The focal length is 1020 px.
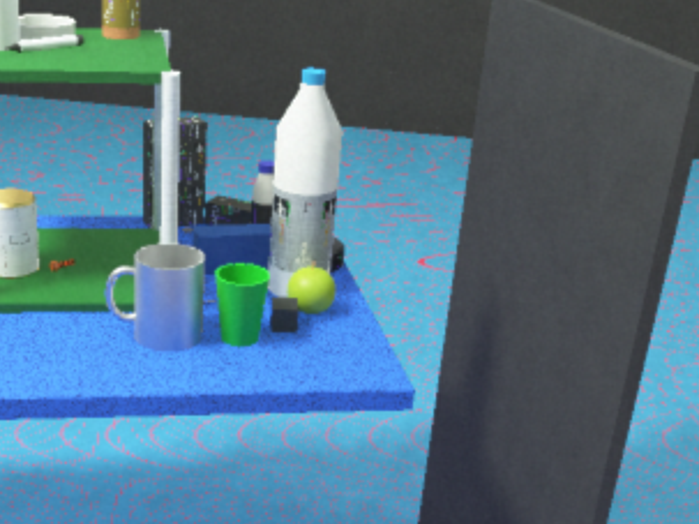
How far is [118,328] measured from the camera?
51.34 inches

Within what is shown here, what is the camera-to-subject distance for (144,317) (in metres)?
1.25

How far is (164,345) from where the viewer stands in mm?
1254

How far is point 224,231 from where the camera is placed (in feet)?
4.88

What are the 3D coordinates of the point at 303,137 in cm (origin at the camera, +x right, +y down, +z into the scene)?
(-6.2, -16.3, 135.0)

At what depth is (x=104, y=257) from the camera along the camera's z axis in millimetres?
1485

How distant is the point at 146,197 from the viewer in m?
1.64

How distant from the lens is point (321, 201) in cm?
139.0

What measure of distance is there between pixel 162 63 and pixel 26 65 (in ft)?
0.56

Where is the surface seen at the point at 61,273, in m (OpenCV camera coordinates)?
(-0.408, 0.016, 1.417)

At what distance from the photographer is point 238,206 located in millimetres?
1663

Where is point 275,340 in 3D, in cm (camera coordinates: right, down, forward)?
(-9.6, 10.1, 131.4)

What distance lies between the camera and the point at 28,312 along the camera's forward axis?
132.2 centimetres
